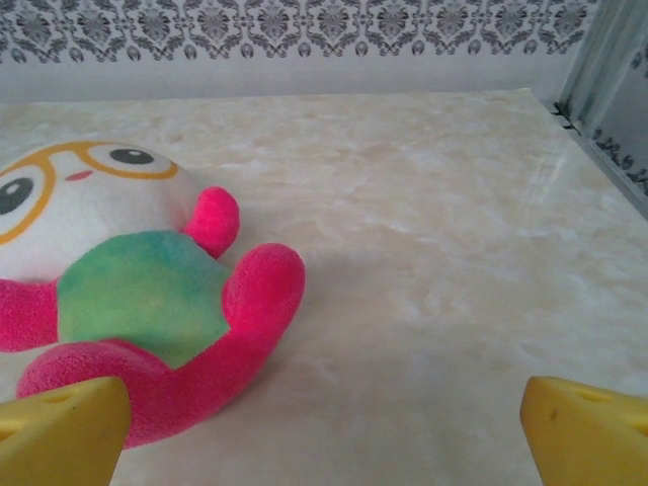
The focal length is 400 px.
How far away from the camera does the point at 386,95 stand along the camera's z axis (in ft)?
1.417

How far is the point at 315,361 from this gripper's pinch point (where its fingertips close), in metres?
0.122

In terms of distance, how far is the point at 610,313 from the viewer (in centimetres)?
23.2

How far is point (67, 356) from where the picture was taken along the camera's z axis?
124mm

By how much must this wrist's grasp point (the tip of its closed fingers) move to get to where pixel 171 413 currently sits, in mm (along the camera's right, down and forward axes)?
(-58, 27, 56)

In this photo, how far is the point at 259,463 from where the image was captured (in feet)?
0.584

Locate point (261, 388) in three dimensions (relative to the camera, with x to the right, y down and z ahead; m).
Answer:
(-0.032, 0.072, 0.202)

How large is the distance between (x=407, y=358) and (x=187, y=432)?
0.380ft

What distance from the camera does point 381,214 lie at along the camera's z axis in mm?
295

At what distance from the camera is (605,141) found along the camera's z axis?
16.60 inches

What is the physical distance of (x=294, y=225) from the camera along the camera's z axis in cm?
28.7

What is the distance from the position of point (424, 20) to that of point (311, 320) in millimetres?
337

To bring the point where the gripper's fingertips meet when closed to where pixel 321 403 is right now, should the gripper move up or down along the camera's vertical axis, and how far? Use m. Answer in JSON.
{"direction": "down", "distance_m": 0.042}

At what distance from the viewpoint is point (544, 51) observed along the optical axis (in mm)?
421

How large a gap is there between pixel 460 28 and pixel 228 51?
241mm

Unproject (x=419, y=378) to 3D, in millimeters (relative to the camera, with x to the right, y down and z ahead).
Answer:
(49, 68, 205)

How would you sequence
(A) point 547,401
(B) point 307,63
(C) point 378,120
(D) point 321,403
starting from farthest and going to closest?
(B) point 307,63 > (C) point 378,120 > (D) point 321,403 > (A) point 547,401

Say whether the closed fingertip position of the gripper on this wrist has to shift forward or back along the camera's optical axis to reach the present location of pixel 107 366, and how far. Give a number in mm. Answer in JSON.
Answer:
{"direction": "forward", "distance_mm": 36}

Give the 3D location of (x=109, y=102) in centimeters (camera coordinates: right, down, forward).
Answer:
(-23.1, -15.6, 42.6)

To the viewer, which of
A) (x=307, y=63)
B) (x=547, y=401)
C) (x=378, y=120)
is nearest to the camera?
(x=547, y=401)

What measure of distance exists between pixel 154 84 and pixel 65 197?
296mm

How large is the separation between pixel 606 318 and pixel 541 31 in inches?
12.79

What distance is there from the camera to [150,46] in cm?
40.8

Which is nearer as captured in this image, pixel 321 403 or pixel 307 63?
pixel 321 403

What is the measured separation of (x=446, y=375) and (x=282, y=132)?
0.267 meters

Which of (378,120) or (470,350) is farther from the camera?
(378,120)

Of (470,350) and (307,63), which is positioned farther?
(307,63)
